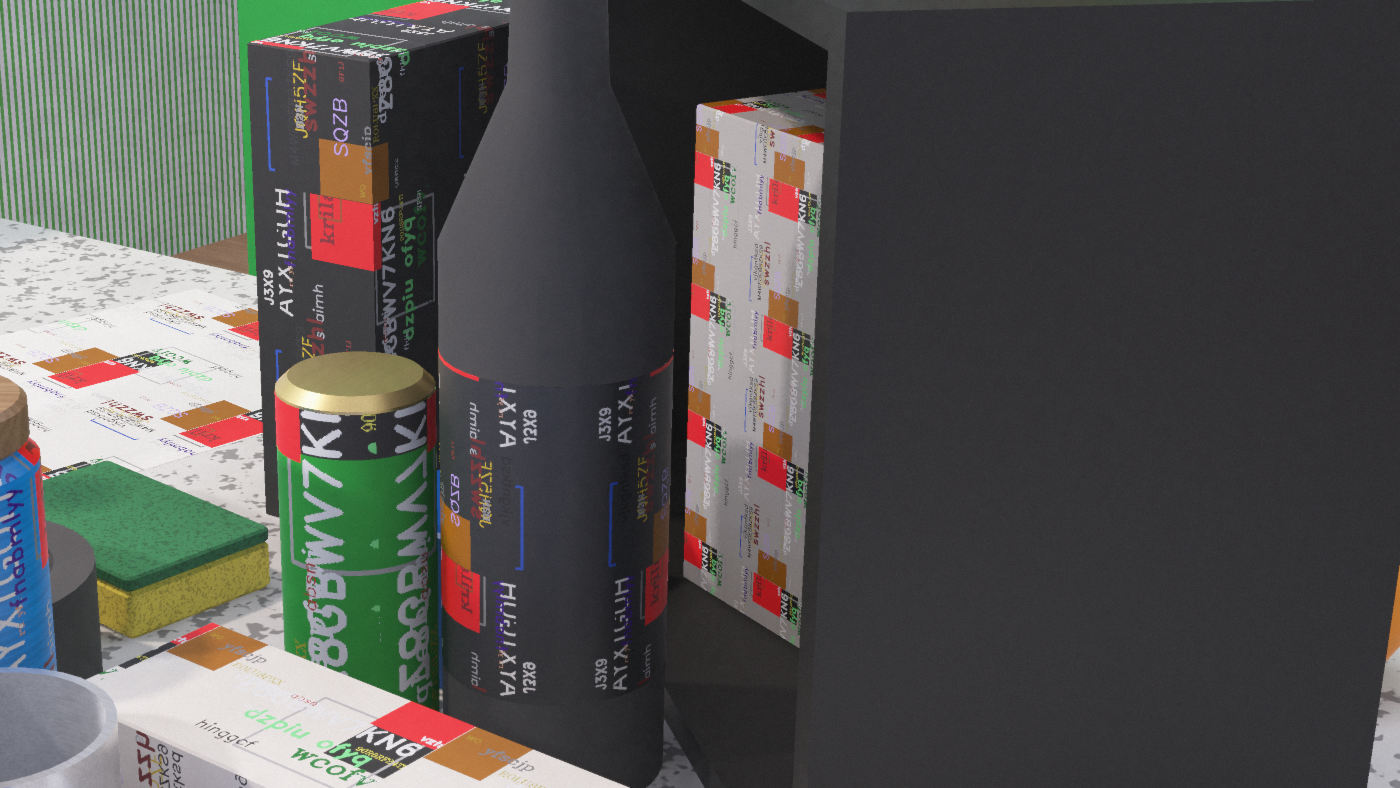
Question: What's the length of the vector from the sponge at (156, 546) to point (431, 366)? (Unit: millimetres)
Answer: 145 mm

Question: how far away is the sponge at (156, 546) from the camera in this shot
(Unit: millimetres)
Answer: 873 mm

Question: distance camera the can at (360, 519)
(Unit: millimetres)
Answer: 736 mm

